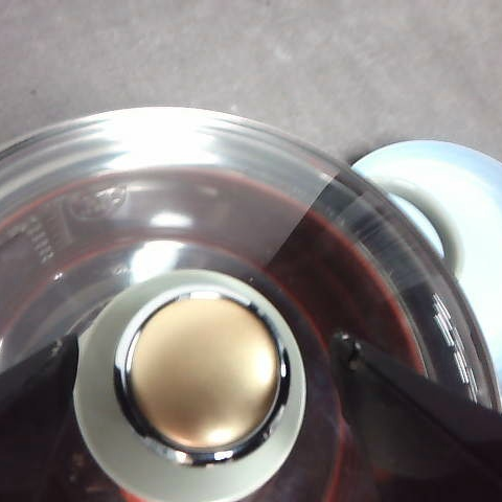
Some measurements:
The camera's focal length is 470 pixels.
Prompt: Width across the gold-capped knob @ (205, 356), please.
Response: 4.0 cm, roughly.

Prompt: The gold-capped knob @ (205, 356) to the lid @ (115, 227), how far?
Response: Close to 11.6 cm.

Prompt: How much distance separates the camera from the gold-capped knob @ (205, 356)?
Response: About 12.8 cm from the camera.

